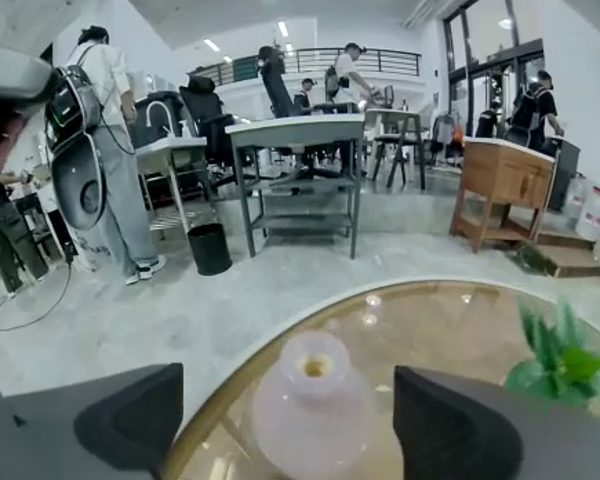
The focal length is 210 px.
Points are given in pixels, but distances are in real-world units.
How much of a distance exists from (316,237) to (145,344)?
1.238 metres

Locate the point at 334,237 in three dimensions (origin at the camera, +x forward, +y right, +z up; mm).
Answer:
(1517, 251, 17)

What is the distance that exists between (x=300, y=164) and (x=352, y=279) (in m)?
0.717

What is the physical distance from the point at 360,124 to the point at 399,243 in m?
0.836

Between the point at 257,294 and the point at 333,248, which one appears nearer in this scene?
the point at 257,294

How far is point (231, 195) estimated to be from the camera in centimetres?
174.2

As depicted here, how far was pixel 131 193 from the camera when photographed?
97.6 centimetres

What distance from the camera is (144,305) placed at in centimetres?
88.6

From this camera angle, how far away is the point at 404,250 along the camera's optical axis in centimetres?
131.1

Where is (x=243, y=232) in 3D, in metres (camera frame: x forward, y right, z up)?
(1.636, -0.452, 0.066)

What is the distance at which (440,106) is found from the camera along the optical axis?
4659 mm

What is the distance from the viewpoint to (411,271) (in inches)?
42.64

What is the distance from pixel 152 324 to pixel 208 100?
196.2 cm

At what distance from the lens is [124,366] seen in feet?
1.810

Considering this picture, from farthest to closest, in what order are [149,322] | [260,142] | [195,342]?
[260,142] → [149,322] → [195,342]

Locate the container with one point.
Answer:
(315, 410)

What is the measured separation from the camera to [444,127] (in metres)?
4.517

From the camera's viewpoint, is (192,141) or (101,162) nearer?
(101,162)
